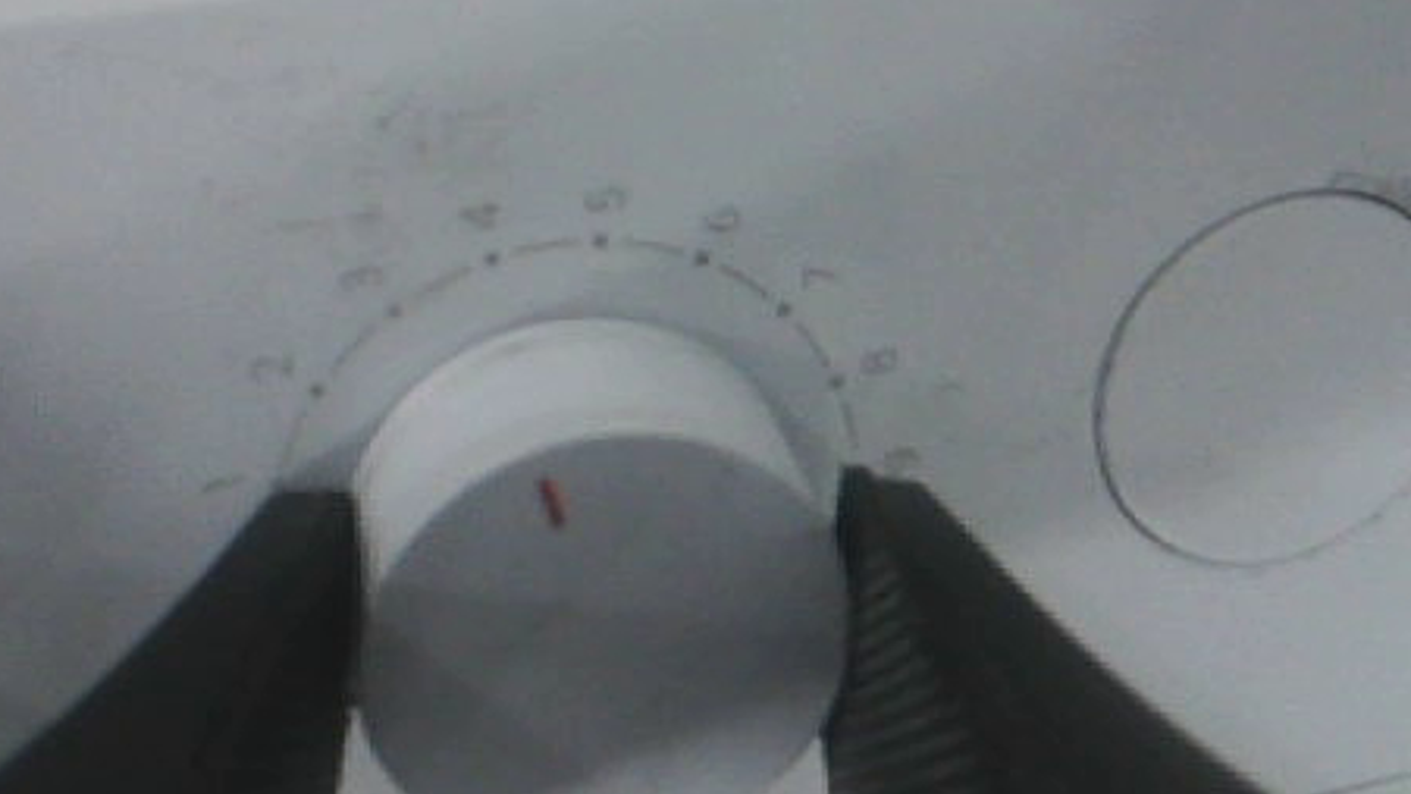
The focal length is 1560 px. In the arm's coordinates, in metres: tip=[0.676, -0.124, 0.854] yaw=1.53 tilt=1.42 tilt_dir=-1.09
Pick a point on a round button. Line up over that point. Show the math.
Round button: at (1290, 362)
Going straight down, the gripper lands at: (586, 614)
Offset right in the picture ≈ -0.012 m, ignoring height (the point only appears right of the landing spot because of the viewpoint)
Offset up in the picture ≈ 0.001 m
Picture right, in the arm's axes = (cos(yaw), sin(yaw)) = (cos(1.53), sin(1.53)) = (0.041, 0.999)
Picture up, in the arm's axes = (-sin(yaw), cos(yaw)) = (-0.999, 0.041)
Move = offset right * picture right + offset up * picture up = -0.012 * (0.041, 0.999) + 0.001 * (-0.999, 0.041) = (-0.001, -0.012) m
Goal = tip + move = (0.676, -0.124) + (-0.001, -0.012) = (0.675, -0.136) m
Length of the move = sqrt((-0.001)^2 + (-0.012)^2) = 0.012 m
Lined up already (within 0.02 m)? 0.012 < 0.02, so yes
